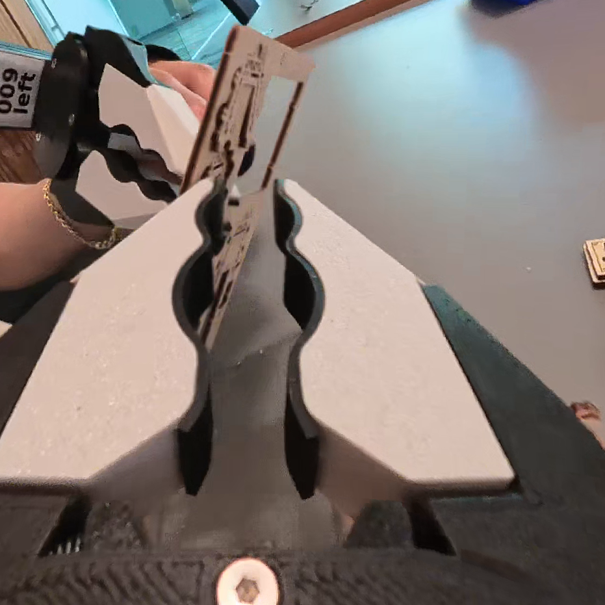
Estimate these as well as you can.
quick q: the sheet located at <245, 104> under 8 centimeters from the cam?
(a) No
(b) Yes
a
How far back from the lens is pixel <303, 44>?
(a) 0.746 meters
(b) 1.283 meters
a
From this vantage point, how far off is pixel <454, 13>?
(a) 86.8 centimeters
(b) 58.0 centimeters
b
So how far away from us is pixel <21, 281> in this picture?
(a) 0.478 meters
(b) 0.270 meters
a
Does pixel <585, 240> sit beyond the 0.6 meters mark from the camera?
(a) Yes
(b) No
b
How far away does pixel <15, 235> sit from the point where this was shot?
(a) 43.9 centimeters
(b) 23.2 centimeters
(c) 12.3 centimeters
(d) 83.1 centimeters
a
